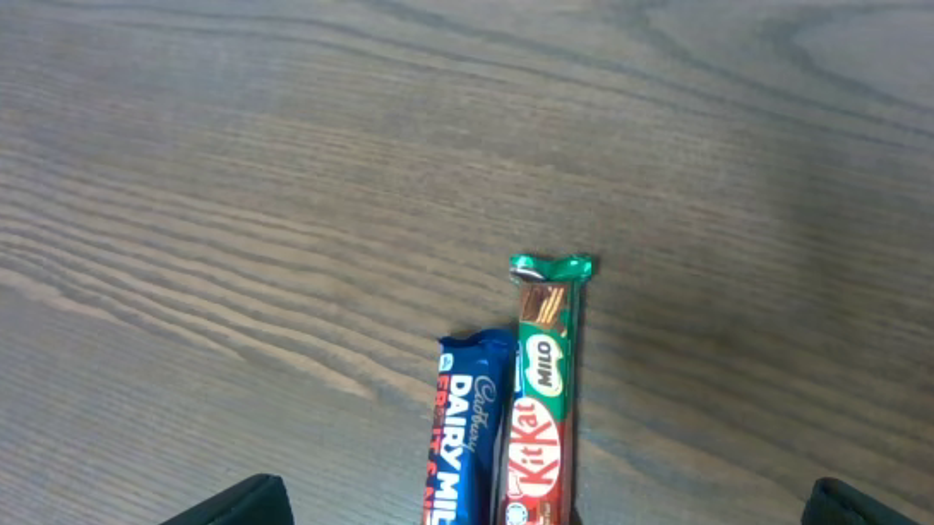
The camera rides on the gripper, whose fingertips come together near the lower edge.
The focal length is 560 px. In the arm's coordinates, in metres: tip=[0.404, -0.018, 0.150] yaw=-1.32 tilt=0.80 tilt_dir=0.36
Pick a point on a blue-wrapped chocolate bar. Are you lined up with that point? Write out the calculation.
Blue-wrapped chocolate bar: pixel (477, 357)
Spot straight below the gripper: (573, 505)
Error right in the image ~ -0.042 m
Error up in the image ~ 0.061 m
Image right, in the arm's axes = (cos(yaw), sin(yaw)) = (cos(-1.32), sin(-1.32)) = (0.248, -0.969)
Image up, in the arm's axes = (-sin(yaw), cos(yaw)) = (0.969, 0.248)
Move = error right * image right + error up * image up = -0.042 * (0.248, -0.969) + 0.061 * (0.969, 0.248) = (0.049, 0.056) m
New position = tip + move = (0.404, -0.018) + (0.049, 0.056) = (0.453, 0.038) m
Length of the move = sqrt(0.049**2 + 0.056**2) = 0.074 m
Lined up (within 0.02 m)? 0.074 >= 0.02, so no
